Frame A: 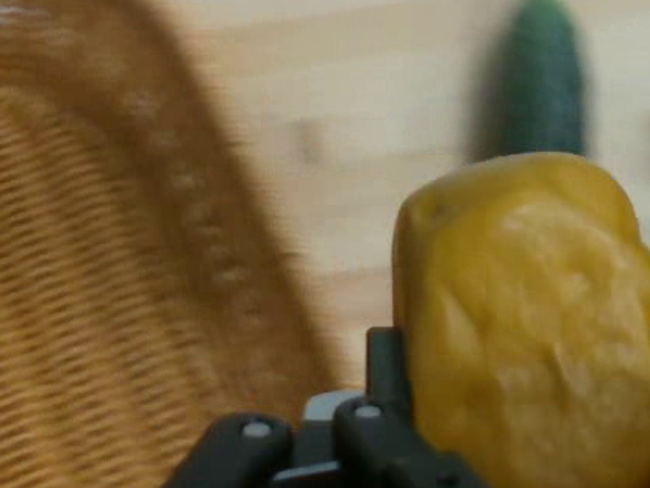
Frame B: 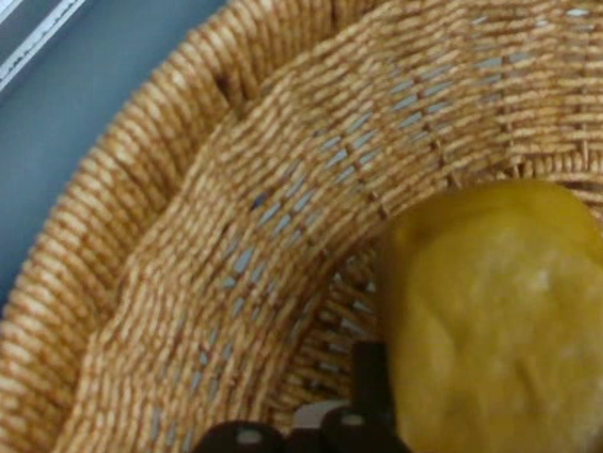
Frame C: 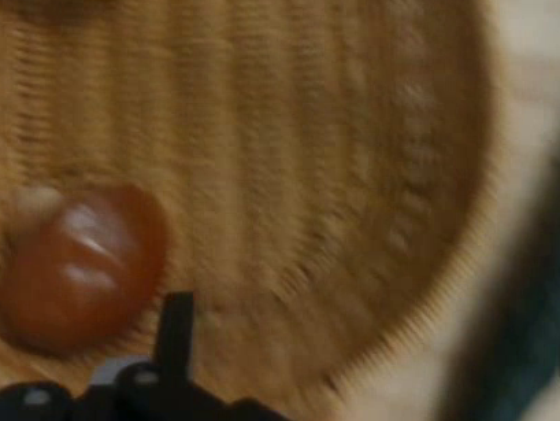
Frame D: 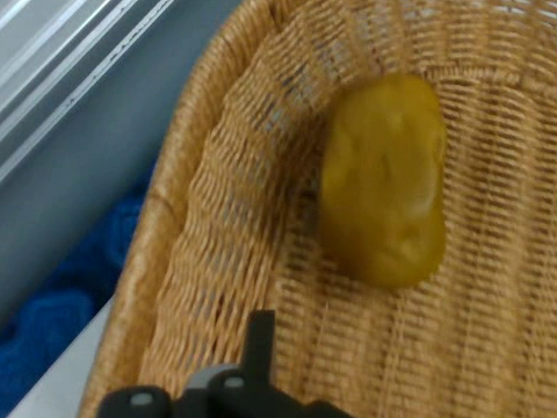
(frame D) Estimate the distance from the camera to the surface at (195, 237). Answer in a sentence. Its depth is about 288 millimetres.
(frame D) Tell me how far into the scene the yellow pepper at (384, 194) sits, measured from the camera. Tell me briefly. Looks like 275 millimetres.
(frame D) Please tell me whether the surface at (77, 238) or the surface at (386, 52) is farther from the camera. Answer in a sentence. The surface at (77, 238) is more distant.
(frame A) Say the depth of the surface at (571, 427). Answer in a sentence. Its depth is about 142 millimetres.
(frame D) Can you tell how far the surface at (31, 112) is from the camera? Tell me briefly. Around 455 millimetres.
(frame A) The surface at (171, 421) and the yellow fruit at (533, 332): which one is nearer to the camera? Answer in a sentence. The yellow fruit at (533, 332) is nearer.
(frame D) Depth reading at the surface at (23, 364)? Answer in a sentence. The camera is 556 millimetres from the surface at (23, 364).
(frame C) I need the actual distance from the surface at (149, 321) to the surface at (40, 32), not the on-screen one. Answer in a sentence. I get 154 millimetres.
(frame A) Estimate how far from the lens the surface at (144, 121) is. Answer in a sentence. It's 386 millimetres away.
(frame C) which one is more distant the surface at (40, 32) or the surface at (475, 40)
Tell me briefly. The surface at (40, 32).
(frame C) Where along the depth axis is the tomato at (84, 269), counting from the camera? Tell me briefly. Maybe 339 millimetres.
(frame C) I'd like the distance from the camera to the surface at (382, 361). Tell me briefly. Roughly 320 millimetres from the viewpoint.
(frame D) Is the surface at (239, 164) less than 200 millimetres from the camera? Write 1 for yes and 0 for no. 0
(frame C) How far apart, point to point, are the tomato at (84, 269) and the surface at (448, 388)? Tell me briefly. Somewhere around 167 millimetres.
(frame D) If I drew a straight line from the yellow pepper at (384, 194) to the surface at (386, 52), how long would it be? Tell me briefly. Looks like 95 millimetres.
